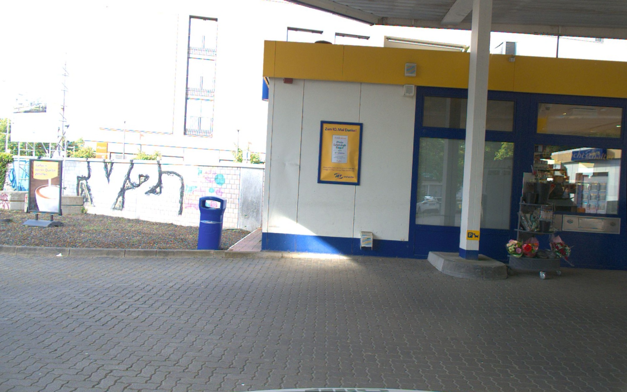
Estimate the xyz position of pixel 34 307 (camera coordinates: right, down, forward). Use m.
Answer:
(-3.22, 1.24, 5.97)

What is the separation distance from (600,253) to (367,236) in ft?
13.6

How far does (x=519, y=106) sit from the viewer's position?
9261 millimetres

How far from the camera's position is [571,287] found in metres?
7.51

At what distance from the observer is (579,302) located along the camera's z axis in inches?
266

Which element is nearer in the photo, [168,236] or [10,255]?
[10,255]

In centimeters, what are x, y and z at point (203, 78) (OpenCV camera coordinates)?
(-863, -821, 3973)

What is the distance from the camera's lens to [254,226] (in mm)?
14098

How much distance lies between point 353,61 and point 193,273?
4.34m

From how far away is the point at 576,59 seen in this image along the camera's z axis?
9.15 m

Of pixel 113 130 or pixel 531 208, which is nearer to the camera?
pixel 531 208

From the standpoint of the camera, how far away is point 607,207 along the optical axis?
9.37 metres

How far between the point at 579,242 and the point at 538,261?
173 centimetres

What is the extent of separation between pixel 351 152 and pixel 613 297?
447cm

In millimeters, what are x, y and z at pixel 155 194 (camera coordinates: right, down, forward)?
(-5007, 56, 16190)

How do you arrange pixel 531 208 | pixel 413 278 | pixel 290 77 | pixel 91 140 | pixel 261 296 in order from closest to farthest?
pixel 261 296
pixel 413 278
pixel 531 208
pixel 290 77
pixel 91 140

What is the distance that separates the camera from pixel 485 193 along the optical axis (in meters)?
9.34

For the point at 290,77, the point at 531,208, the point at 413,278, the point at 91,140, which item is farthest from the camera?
the point at 91,140

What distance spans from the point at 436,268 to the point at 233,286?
3.37m

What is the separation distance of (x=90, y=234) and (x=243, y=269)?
478 centimetres

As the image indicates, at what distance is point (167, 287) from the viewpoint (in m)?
6.95

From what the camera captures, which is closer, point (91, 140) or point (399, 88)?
point (399, 88)

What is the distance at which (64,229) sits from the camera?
12.1m
